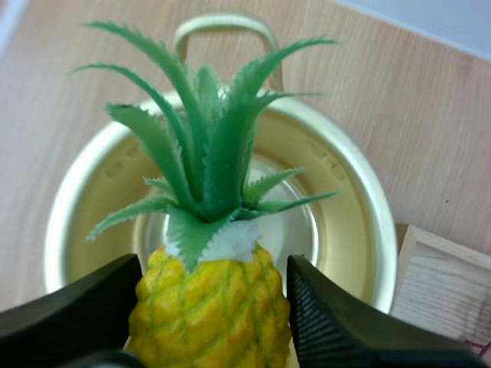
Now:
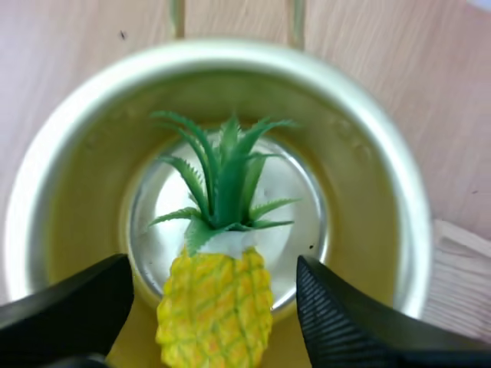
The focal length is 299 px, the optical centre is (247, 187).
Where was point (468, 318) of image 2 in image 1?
[447, 315]
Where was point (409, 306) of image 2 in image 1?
[381, 301]
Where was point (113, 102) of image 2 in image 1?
[128, 137]
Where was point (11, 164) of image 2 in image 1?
[35, 191]
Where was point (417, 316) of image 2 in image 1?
[388, 311]
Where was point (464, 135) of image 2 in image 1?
[434, 150]
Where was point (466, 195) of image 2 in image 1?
[439, 204]
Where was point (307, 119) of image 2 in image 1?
[291, 144]
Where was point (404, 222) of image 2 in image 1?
[373, 228]
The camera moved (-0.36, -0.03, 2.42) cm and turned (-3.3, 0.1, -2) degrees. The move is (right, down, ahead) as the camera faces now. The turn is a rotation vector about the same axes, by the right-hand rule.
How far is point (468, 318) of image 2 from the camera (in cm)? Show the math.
In image 1: (447, 315)
Lens distortion: small
Corrected for the turn = (447, 315) rotated by (3.3, -0.1, 2) degrees = (437, 302)
Disparity in x = 437 − 468 = -31 px
Pixels from centre = 437 − 247 = 190 px
Depth = (focal length × move right − pixels from centre × move ahead) / disparity = (299 × (-0.36) − 190 × 2.42) / (-31) = (-107.64 − 459.8) / (-31) = -567.44 / (-31) = 18.3 cm
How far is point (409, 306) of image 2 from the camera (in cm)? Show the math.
In image 1: (381, 301)
Lens distortion: small
Corrected for the turn = (381, 301) rotated by (3.3, -0.1, 2) degrees = (374, 286)
Disparity in x = 374 − 409 = -35 px
Pixels from centre = 374 − 247 = 127 px
Depth = (focal length × move right − pixels from centre × move ahead) / disparity = (299 × (-0.36) − 127 × 2.42) / (-35) = (-107.64 − 307.34) / (-35) = -414.98 / (-35) = 11.9 cm
